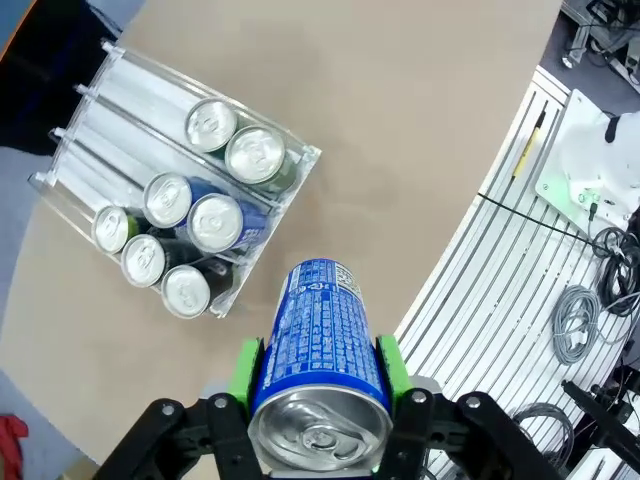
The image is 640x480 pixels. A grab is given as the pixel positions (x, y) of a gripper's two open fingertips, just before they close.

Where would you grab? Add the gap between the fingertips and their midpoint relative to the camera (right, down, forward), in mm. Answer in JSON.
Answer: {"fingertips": [[219, 174], [260, 117]], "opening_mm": 68, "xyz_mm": [-80, -94, 334]}

